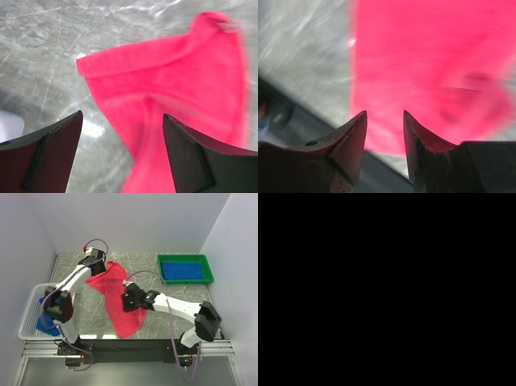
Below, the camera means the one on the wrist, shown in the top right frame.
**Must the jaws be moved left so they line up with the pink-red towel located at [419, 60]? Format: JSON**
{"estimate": false}

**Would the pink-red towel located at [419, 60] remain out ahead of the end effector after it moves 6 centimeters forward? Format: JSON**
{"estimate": true}

